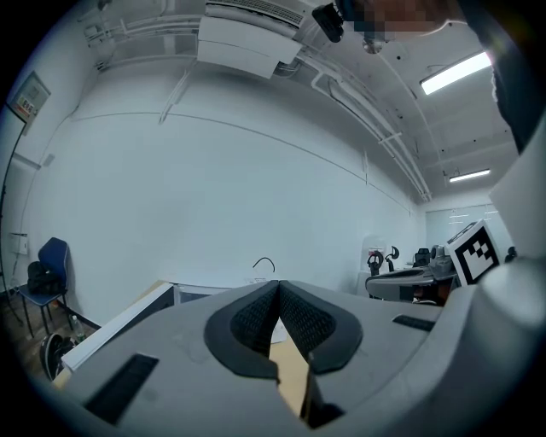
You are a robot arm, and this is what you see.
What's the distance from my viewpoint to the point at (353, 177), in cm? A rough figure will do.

Depth: 155 cm.

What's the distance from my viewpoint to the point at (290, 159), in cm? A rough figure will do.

Depth: 116 cm.

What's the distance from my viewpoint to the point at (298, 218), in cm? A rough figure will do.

Depth: 113 cm.

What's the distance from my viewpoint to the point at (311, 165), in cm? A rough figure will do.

Depth: 126 cm.

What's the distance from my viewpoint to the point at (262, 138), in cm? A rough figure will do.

Depth: 106 cm.

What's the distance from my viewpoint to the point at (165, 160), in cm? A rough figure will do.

Depth: 73 cm.

